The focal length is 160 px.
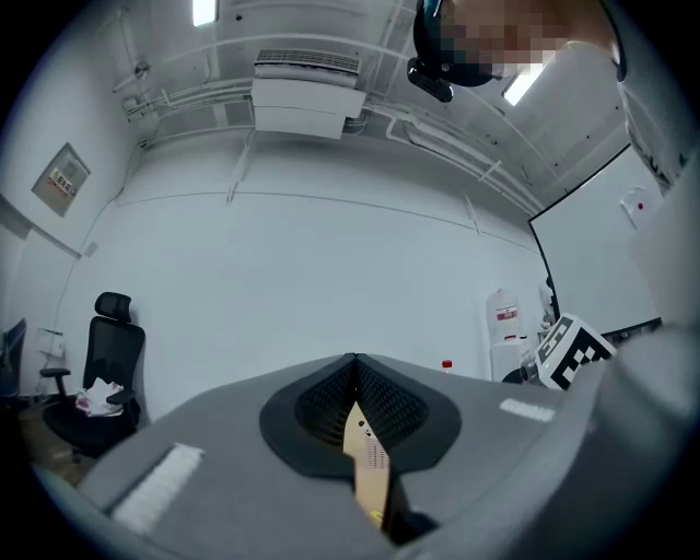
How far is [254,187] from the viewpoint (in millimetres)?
1103

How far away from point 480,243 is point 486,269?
33.2 cm

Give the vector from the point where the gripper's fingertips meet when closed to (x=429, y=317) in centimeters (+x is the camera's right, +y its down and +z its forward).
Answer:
(55.7, 24.0, 100.2)

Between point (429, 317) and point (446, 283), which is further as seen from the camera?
point (446, 283)

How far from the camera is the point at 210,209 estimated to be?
0.952m

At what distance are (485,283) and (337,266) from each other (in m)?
1.488

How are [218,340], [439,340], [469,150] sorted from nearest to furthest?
[218,340], [439,340], [469,150]

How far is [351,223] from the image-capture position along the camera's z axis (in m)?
1.204

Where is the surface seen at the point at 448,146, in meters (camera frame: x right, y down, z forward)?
(1.005, -1.356, 1.280)

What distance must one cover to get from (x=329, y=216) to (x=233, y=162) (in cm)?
108.3

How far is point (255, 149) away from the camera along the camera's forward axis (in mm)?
1258

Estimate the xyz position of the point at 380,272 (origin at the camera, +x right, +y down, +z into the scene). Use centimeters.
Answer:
(19.9, -3.1, 112.6)

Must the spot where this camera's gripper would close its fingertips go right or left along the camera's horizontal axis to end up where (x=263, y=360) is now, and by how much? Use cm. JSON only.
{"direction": "left", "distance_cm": 48.6}

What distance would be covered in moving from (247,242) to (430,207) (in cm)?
167.1

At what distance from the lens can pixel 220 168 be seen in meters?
1.072

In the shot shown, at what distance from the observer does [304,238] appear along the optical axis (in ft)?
3.502

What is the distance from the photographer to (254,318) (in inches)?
32.86

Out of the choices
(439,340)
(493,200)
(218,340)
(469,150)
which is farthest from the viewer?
(493,200)

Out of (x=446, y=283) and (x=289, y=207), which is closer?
(x=289, y=207)

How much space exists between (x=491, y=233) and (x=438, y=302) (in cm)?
152.3

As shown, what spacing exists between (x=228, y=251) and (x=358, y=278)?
0.869 meters

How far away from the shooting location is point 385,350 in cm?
96.2

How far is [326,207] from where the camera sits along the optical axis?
3.927 feet

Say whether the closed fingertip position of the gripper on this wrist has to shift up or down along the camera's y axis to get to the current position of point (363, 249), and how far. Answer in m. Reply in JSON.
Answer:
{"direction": "up", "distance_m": 0.248}

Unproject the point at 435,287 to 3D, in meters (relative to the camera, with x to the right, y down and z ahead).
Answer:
(0.666, 0.077, 1.214)

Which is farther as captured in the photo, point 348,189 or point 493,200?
point 493,200

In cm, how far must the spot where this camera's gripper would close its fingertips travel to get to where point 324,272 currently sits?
93.7
